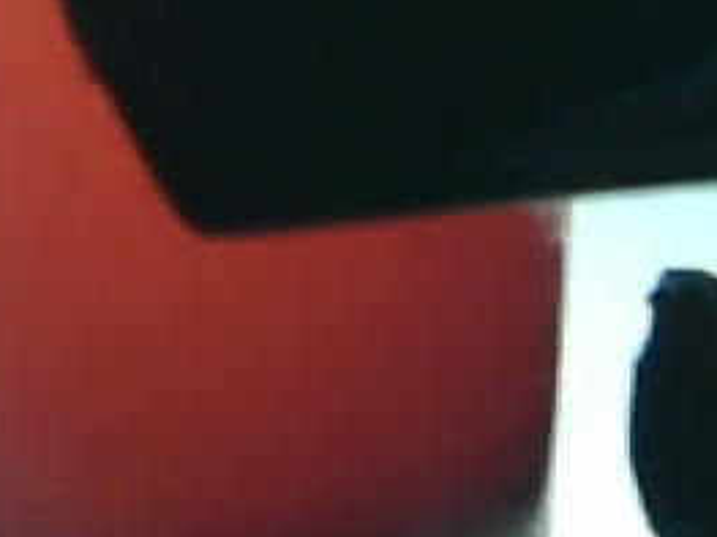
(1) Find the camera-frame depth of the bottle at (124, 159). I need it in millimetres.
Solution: 80 millimetres
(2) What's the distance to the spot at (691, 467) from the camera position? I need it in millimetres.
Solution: 117 millimetres
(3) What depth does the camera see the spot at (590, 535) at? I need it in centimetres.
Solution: 43.9 centimetres
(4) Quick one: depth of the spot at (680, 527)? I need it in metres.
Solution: 0.120 metres
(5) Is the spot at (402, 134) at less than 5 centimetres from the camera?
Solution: nope
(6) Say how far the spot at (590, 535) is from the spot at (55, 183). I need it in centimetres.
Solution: 37.7 centimetres
